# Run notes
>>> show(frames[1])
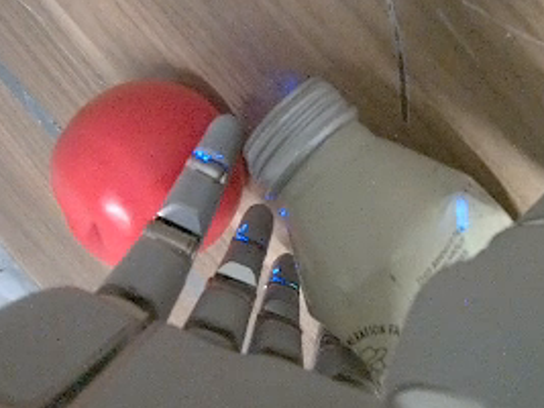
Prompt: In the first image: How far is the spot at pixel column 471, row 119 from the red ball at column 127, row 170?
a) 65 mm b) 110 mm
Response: b) 110 mm

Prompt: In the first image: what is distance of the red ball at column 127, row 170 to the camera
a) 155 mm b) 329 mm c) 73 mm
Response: a) 155 mm

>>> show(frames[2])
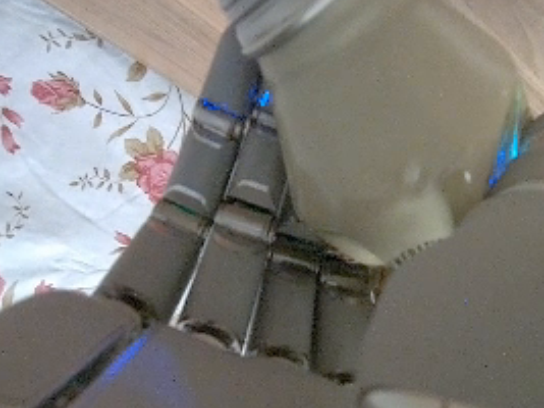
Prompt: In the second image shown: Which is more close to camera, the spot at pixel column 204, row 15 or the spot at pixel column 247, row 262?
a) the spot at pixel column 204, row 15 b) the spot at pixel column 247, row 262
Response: b) the spot at pixel column 247, row 262

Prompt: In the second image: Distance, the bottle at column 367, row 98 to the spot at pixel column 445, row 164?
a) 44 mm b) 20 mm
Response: b) 20 mm

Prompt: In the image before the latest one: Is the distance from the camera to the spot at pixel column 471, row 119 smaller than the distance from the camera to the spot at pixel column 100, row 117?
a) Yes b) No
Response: a) Yes

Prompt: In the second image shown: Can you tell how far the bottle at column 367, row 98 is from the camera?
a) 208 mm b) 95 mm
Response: b) 95 mm

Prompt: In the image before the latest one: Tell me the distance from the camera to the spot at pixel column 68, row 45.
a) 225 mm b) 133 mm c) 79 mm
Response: a) 225 mm

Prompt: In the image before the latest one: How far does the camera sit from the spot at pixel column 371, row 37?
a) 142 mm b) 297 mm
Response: a) 142 mm

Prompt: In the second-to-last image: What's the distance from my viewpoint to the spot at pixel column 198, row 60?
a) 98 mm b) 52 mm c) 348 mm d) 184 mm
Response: d) 184 mm

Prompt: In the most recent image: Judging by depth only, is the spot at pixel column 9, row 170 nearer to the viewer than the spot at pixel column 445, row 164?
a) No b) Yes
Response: a) No

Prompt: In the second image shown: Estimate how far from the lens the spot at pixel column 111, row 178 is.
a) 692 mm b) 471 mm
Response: b) 471 mm

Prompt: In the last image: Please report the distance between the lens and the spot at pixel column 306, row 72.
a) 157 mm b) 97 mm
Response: b) 97 mm

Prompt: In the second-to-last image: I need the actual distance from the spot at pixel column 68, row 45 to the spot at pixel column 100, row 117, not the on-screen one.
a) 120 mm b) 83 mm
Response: b) 83 mm

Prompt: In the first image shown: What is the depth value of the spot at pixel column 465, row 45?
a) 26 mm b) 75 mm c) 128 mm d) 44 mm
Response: c) 128 mm

